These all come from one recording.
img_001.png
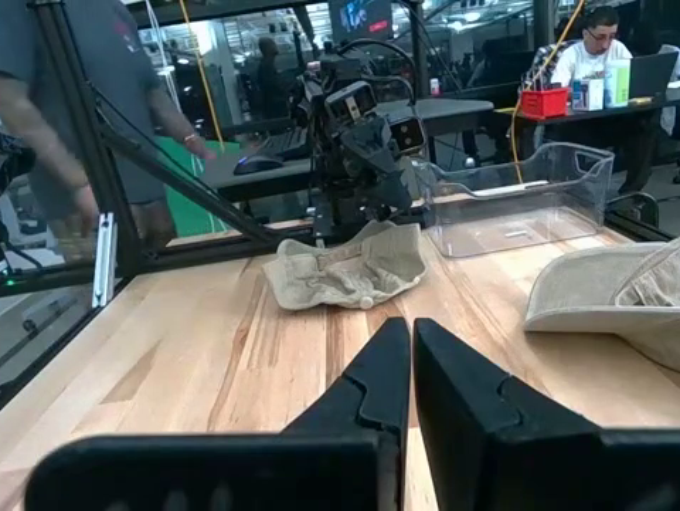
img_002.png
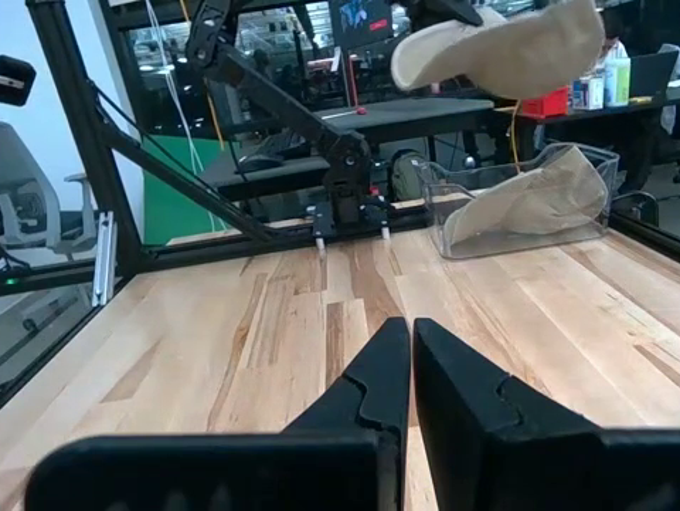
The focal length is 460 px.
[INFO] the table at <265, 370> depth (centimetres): 44.8
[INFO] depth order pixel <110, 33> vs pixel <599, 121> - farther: pixel <110, 33>
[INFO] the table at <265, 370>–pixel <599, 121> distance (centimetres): 306.3
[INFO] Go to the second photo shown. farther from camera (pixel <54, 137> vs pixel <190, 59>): pixel <54, 137>
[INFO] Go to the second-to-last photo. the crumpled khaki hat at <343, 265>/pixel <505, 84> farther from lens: pixel <505, 84>
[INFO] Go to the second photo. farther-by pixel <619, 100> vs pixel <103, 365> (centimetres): 188.5
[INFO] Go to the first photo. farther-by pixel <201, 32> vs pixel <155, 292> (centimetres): 276.5
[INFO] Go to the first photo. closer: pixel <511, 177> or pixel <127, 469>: pixel <127, 469>
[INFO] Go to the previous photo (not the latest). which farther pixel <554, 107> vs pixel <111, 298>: pixel <554, 107>
